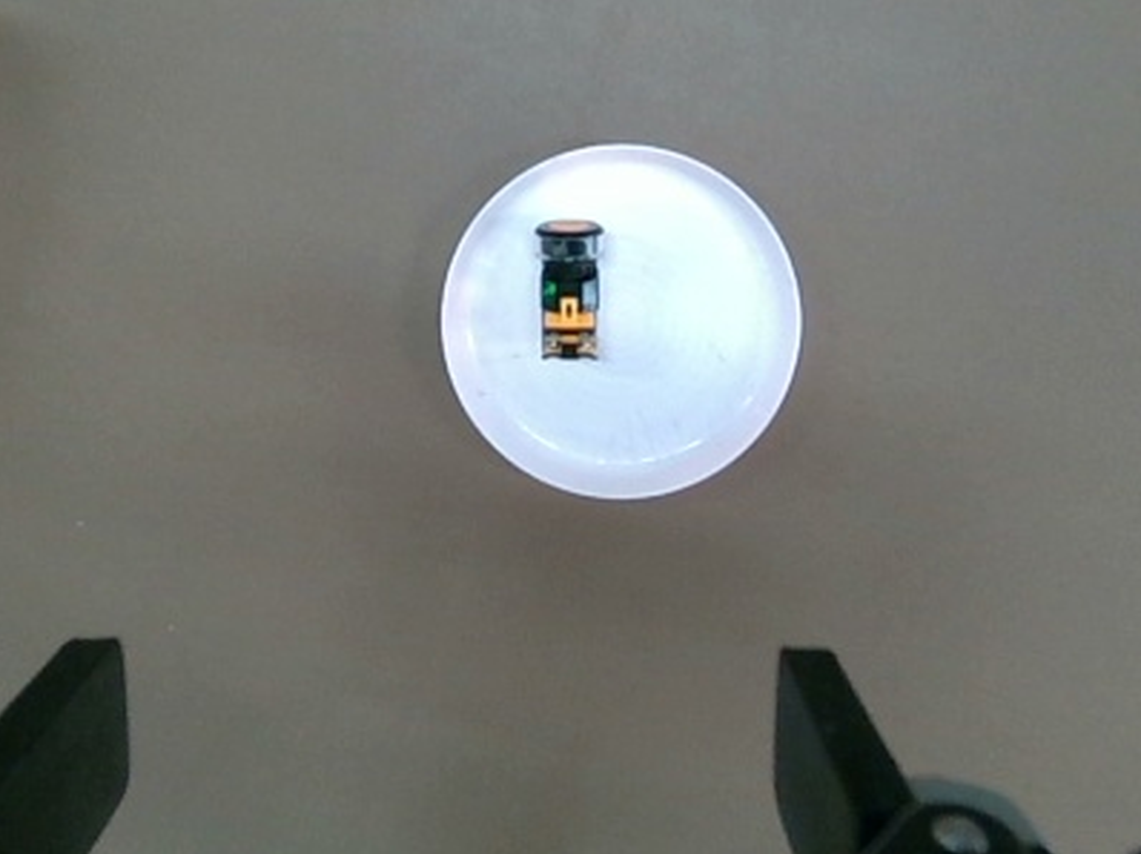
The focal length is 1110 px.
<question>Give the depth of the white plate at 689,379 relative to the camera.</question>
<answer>About 59 centimeters</answer>
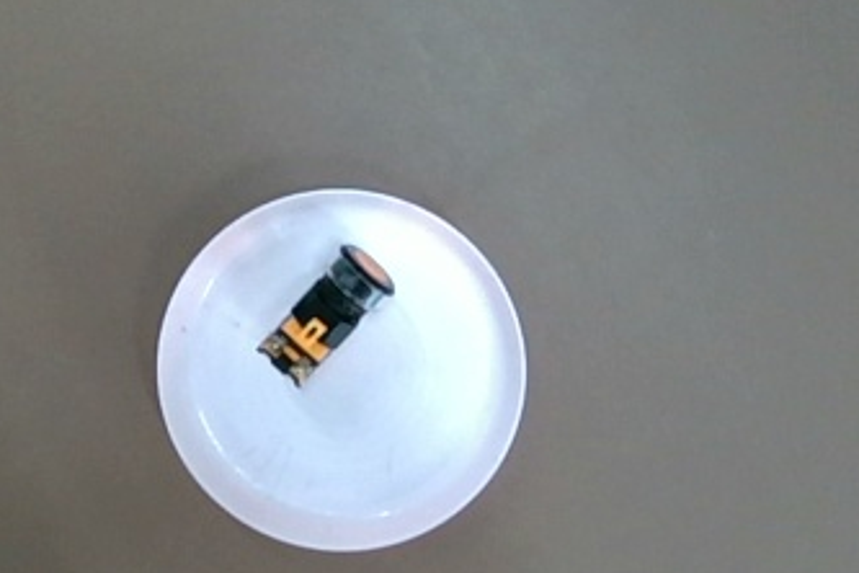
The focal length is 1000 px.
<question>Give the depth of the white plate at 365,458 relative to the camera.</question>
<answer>About 52 centimeters</answer>
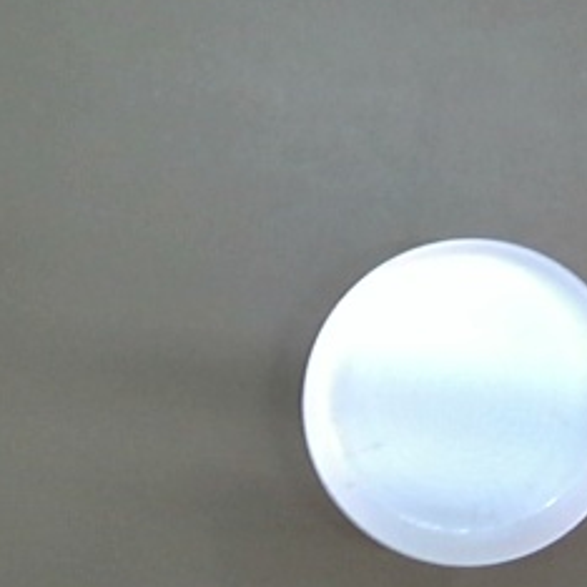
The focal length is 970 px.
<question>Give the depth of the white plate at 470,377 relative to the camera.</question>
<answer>About 55 centimeters</answer>
